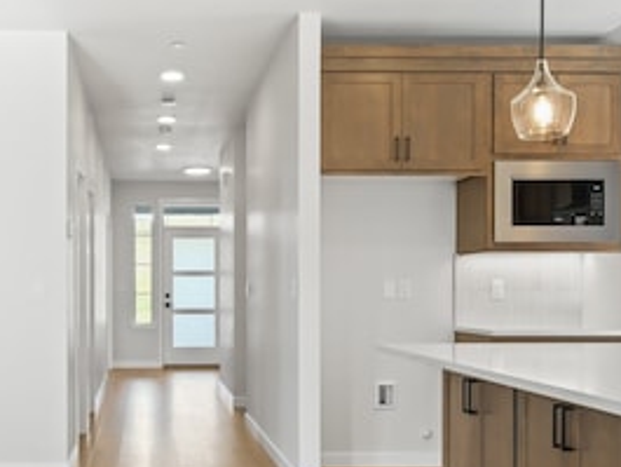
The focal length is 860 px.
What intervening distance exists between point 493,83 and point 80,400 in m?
3.56

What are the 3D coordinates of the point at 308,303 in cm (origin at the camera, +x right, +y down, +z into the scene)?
(-2, 40, 483)

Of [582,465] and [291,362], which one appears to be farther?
[291,362]

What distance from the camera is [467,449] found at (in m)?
3.61

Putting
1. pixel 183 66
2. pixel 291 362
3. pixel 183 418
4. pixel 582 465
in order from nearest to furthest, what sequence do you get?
pixel 582 465 < pixel 291 362 < pixel 183 66 < pixel 183 418

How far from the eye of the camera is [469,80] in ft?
17.8

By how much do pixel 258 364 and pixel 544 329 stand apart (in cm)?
208

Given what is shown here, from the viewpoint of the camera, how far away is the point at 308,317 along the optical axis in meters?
4.82

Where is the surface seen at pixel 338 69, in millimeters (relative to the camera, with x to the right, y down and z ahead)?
(144, -956, 5256)

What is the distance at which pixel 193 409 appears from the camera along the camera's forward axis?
8224 millimetres

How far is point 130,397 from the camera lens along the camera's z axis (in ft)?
29.8

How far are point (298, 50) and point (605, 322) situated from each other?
2546 mm

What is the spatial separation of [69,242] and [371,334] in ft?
6.71

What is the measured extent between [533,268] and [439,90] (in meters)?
1.30

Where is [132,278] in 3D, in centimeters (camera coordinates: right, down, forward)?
(-256, 64, 1210)

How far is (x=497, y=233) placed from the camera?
17.6 feet

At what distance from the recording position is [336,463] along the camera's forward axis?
559cm

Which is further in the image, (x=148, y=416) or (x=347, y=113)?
(x=148, y=416)

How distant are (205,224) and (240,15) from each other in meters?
7.54

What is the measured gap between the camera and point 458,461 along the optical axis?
3720mm

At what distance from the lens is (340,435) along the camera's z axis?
18.4ft

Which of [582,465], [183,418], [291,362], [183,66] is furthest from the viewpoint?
[183,418]

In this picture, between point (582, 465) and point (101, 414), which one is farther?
point (101, 414)
